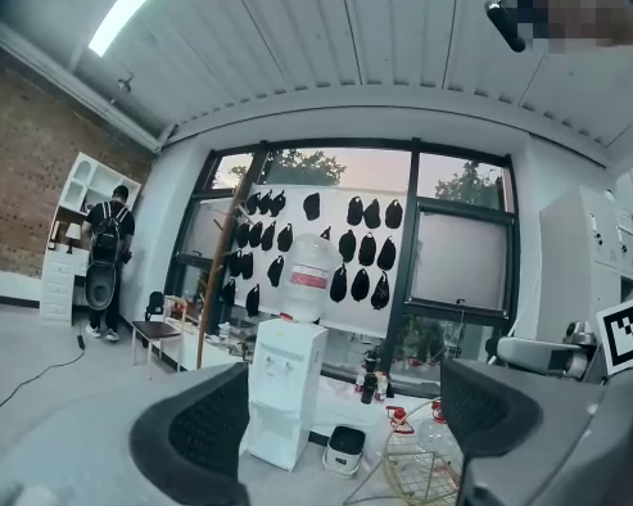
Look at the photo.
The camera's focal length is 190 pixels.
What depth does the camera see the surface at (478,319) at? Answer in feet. 3.5 feet
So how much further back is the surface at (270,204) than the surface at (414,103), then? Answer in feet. 2.0 feet
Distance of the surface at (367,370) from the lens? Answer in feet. 3.8 feet
